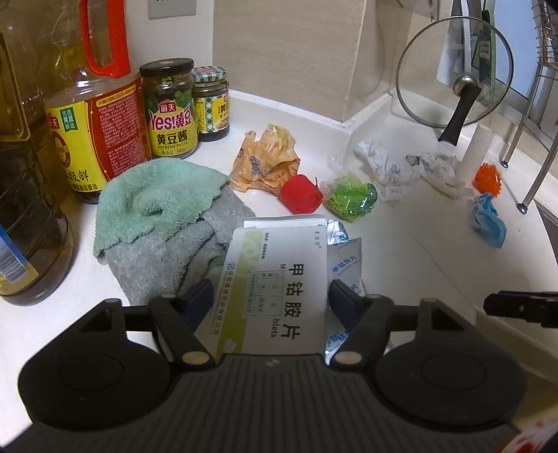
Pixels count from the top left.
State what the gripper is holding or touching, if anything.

A white and green packet with printed text

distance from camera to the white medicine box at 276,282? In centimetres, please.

14.6

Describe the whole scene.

A black two-fingered gripper is over a white counter, with a printed white and green packet between its fingers. Crumpled wrappers in several colours are scattered across the counter, and a green and grey cloth lies to the left. Jars and bottles stand along the left side, and a glass lid with a dark handle is at the back right.

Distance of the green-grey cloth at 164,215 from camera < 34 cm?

yep

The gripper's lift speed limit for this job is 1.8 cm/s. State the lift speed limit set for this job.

1.8 cm/s

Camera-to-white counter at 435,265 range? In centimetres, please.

22.4

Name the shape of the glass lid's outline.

Round

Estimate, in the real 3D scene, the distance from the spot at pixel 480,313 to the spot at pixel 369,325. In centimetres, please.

21.0

